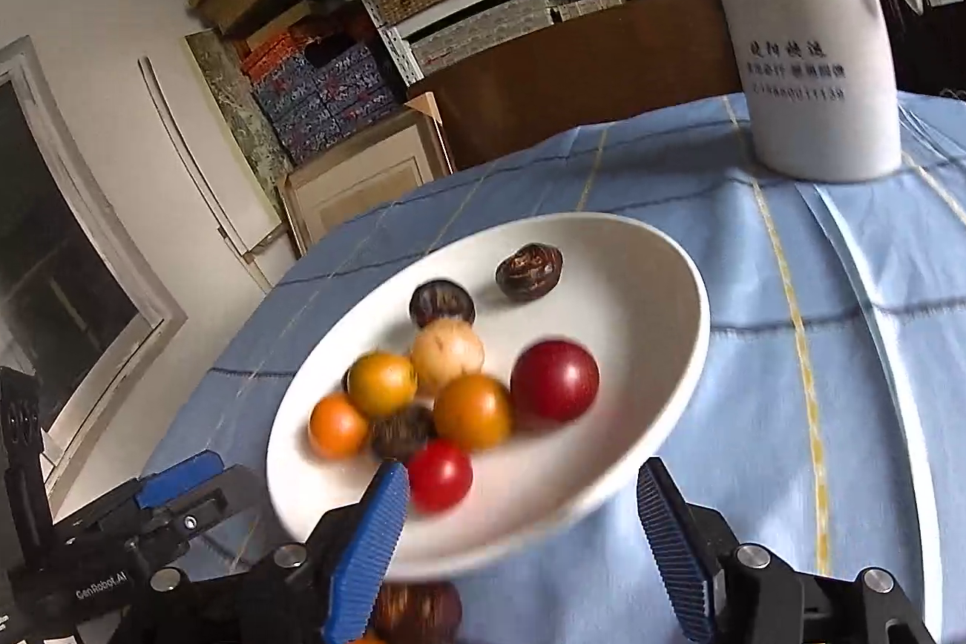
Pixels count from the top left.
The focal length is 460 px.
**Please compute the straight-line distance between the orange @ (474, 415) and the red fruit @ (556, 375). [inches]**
1.5 in.

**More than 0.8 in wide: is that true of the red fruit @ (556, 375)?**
Yep.

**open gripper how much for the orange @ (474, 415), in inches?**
1.4 in.

